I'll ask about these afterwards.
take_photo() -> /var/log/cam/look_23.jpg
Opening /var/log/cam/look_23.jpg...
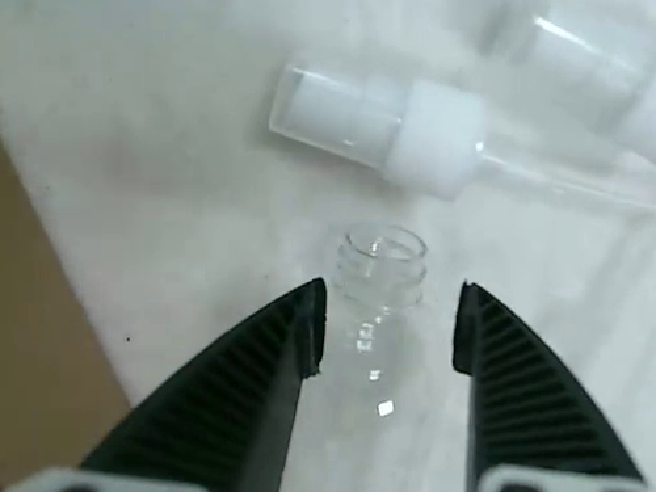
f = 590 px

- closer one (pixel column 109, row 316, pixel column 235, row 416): Pixel column 235, row 416.
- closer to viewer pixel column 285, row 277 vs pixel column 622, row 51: Pixel column 622, row 51.
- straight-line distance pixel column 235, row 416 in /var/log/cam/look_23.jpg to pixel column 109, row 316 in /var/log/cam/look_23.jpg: 0.094 m.
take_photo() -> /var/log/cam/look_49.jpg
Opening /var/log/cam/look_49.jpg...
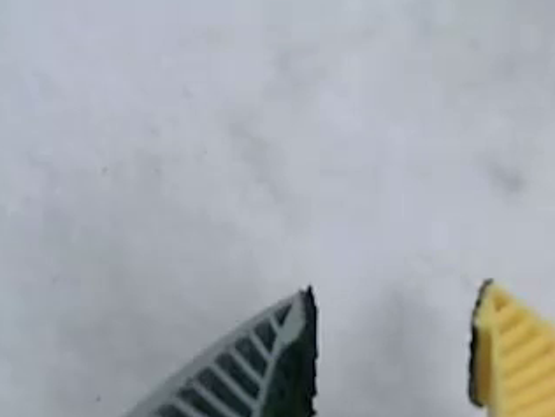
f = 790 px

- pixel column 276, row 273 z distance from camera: 0.206 m.
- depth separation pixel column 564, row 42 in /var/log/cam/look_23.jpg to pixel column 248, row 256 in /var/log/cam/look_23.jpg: 0.035 m.
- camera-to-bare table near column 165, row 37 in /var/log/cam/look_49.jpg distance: 0.236 m.
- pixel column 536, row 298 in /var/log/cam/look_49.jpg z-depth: 0.171 m.
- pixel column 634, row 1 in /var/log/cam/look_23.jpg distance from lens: 0.128 m.
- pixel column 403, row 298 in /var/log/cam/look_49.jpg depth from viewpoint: 0.187 m.
